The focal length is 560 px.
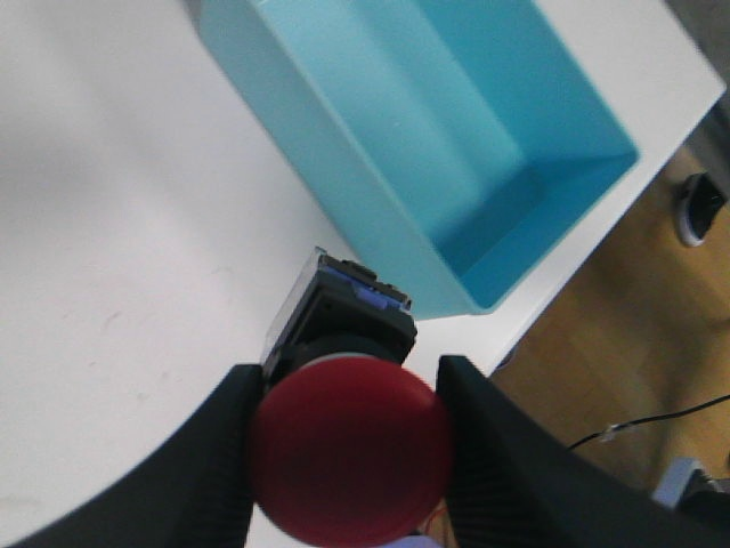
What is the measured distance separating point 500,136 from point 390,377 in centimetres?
50.7

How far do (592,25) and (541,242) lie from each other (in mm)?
385

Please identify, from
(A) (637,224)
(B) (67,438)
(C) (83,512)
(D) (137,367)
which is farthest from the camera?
(A) (637,224)

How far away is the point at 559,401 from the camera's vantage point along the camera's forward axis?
4.408 ft

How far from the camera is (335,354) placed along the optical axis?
11.7 centimetres

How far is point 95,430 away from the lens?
0.358m

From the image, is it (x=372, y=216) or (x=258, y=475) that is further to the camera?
(x=372, y=216)

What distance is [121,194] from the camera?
40.4cm

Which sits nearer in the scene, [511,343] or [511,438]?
[511,438]

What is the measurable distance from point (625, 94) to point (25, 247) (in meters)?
0.642

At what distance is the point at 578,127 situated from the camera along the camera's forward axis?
1.679ft

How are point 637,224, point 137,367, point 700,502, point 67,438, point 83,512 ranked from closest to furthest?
point 83,512
point 67,438
point 137,367
point 700,502
point 637,224

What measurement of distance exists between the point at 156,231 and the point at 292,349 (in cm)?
31.2

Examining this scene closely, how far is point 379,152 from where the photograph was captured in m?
0.501

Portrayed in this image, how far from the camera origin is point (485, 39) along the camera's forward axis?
534 millimetres

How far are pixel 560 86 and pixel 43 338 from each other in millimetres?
455

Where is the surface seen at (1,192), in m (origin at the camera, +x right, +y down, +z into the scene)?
(-0.241, -0.037, 0.373)

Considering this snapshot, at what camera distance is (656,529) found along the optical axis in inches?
2.41

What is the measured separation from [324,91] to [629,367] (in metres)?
1.287

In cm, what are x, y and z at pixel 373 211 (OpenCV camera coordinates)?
(0.6, -2.7, 40.8)

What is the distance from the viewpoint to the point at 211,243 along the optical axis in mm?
422

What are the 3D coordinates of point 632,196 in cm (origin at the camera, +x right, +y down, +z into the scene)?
(29.9, -5.8, 63.1)

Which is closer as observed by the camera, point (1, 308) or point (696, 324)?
point (1, 308)
